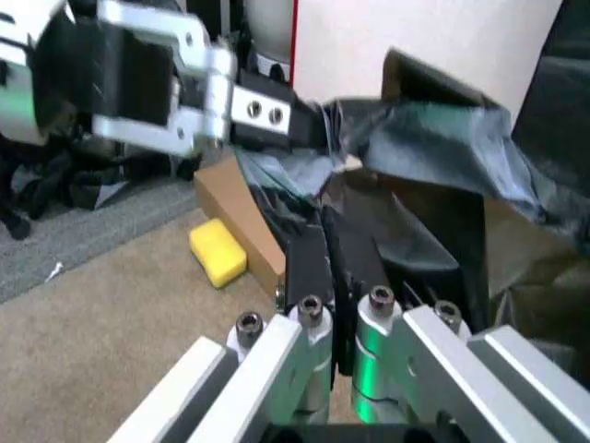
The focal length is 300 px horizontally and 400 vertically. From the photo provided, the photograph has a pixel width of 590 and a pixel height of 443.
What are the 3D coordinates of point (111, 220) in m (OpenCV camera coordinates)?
(-0.371, -0.001, 0.618)

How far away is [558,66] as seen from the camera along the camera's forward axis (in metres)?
0.323

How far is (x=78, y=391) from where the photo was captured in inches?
15.72

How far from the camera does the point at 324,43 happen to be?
635mm

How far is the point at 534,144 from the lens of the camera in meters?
0.356

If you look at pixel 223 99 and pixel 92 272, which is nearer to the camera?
pixel 223 99

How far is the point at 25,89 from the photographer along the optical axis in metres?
0.113

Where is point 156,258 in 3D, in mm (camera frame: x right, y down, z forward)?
(-251, 53, 562)

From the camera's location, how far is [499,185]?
127 millimetres

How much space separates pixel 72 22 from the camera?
0.372 ft

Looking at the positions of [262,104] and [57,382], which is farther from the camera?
[57,382]

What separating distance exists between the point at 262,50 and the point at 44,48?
1049 millimetres

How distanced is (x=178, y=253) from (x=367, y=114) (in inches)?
19.85

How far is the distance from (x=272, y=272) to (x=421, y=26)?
38.5 cm

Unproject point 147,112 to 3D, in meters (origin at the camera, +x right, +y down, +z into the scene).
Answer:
(-0.059, -0.034, 0.124)

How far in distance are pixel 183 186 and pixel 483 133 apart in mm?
673

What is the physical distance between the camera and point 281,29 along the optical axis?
99.7 cm

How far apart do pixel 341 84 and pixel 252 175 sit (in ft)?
1.776

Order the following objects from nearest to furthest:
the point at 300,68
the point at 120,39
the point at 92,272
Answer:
the point at 120,39
the point at 92,272
the point at 300,68

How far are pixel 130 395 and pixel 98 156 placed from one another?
0.396m

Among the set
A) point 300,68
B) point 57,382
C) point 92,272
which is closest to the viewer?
point 57,382

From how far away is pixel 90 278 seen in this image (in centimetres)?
52.0

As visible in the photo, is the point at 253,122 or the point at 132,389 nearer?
the point at 253,122
